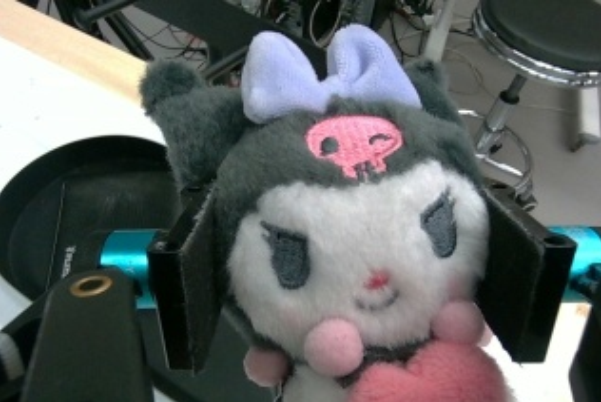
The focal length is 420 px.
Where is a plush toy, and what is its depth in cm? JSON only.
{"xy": [333, 157], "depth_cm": 9.0}
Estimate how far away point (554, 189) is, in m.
1.29
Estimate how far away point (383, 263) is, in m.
0.08
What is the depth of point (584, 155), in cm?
139.8
